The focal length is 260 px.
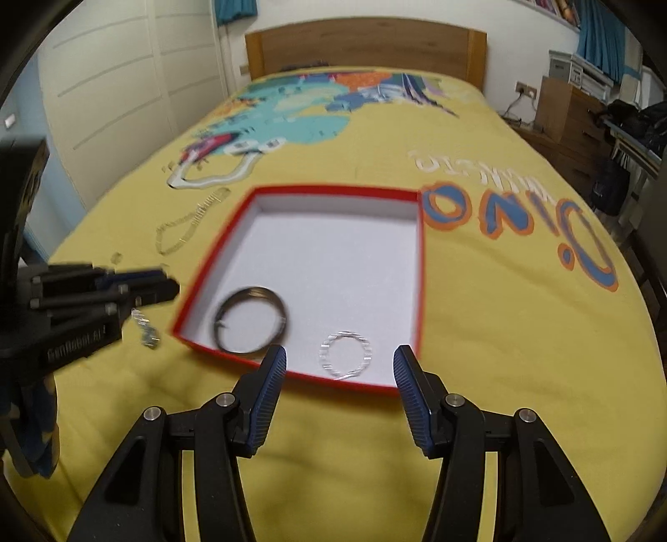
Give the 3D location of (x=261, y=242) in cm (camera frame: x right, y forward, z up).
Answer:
(-9.1, 28.8, 4.9)

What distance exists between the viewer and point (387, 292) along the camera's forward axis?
0.760 ft

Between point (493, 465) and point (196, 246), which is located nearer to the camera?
point (493, 465)

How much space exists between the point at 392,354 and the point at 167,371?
0.689 feet

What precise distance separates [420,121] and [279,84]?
37.41 inches

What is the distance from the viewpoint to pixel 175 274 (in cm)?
27.4

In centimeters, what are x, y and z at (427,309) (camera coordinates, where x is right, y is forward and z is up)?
(7.9, 22.0, -2.3)

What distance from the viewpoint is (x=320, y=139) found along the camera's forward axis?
1.601ft

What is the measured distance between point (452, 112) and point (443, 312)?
2.881 ft

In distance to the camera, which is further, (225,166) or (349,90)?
(349,90)

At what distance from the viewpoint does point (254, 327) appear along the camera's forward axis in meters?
0.223

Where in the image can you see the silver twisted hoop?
(345, 355)

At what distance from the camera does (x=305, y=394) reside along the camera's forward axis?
180 mm

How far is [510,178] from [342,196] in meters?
0.342

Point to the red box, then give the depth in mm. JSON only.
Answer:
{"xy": [420, 267], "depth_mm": 214}

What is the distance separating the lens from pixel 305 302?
9.23 inches

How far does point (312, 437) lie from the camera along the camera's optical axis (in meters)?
0.160

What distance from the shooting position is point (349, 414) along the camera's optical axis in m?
0.169

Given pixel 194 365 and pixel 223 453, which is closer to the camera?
pixel 223 453
